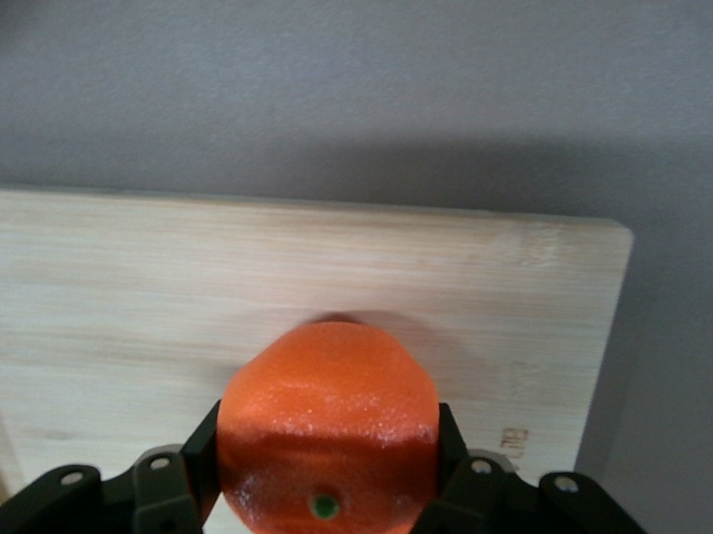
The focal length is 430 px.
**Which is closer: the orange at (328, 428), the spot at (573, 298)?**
The orange at (328, 428)

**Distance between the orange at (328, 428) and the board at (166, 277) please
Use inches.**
3.4 inches

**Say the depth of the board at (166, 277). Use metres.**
0.161 metres

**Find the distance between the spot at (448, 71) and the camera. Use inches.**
5.8 inches

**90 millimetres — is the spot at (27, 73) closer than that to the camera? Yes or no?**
No

